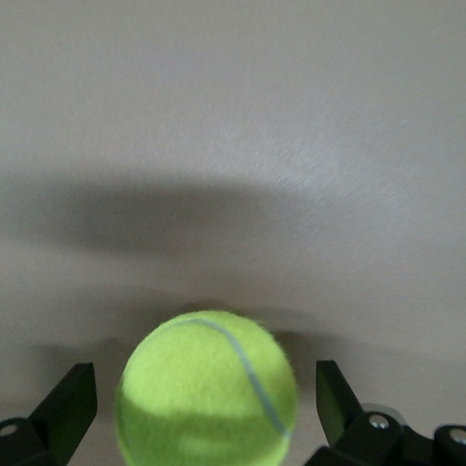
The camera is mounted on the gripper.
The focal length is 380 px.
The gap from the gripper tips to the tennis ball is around 3.5 cm.
